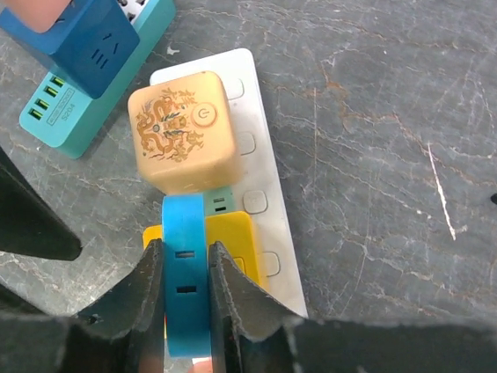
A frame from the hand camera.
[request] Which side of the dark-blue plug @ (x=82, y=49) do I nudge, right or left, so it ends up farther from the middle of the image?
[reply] right
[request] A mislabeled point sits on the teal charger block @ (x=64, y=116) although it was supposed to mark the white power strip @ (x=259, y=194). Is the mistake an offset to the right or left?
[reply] left
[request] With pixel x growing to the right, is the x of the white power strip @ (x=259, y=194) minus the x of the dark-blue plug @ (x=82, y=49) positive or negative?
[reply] positive
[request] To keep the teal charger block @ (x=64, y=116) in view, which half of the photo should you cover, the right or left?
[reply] right
